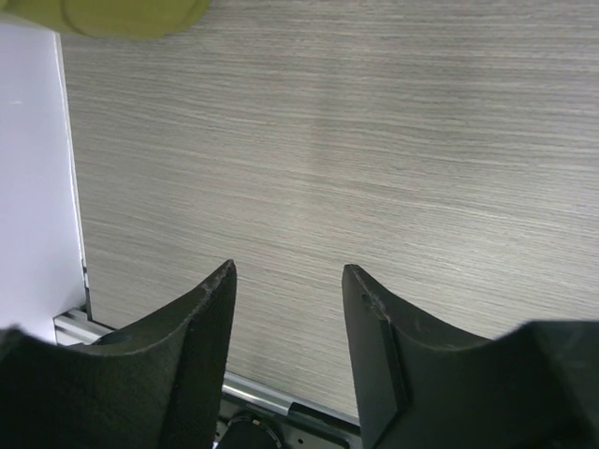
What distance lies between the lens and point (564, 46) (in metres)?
0.22

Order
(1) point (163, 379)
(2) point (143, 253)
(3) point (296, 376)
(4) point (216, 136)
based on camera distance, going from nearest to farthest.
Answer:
(1) point (163, 379), (4) point (216, 136), (3) point (296, 376), (2) point (143, 253)

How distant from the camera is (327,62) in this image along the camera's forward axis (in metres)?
0.27

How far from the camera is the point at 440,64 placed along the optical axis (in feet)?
0.81

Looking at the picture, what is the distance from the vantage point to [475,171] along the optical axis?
25.7 cm

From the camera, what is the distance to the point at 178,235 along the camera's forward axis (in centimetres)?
37.2

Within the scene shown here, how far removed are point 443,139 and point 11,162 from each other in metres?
0.44

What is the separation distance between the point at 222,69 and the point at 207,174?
0.301ft

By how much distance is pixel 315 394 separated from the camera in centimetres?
36.7

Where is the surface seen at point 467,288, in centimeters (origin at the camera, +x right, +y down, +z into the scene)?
(12.9, 4.8, 28.2)

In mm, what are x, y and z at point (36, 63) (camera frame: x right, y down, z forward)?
(-287, -178, 395)

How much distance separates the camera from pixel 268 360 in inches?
14.84

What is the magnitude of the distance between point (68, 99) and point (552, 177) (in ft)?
1.43

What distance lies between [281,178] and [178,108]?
0.379 feet

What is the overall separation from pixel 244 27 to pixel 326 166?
126mm

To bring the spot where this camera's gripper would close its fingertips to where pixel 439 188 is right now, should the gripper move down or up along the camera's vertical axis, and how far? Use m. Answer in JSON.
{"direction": "up", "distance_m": 0.046}

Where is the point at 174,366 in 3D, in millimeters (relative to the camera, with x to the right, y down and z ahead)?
(-24, 27, 70)

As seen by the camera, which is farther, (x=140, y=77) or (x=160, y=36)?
(x=140, y=77)

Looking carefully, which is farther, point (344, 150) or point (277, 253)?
point (277, 253)

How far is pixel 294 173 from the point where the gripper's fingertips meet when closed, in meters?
0.17

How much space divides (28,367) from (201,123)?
1.028 ft

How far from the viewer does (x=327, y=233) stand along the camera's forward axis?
0.31 meters

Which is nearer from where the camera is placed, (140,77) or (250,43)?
(250,43)

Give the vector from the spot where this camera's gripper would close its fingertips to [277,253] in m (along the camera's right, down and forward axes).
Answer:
(-0.017, 0.007, 0.187)

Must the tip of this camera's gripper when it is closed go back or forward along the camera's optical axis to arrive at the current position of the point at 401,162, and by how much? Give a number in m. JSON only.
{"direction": "forward", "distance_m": 0.124}

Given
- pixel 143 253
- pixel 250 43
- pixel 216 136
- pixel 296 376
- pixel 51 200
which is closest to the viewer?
pixel 250 43

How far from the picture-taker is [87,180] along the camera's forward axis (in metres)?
0.40
